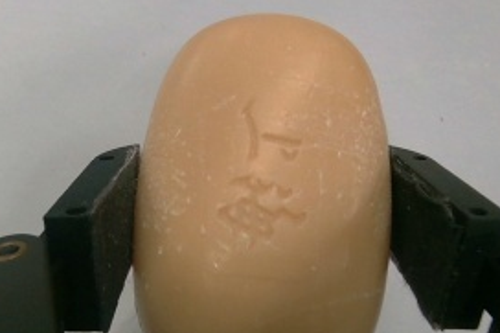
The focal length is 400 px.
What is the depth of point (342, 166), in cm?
8.4
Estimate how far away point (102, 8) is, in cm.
19.8
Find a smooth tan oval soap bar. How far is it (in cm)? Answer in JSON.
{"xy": [263, 199], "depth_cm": 7.9}
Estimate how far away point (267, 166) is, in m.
0.08
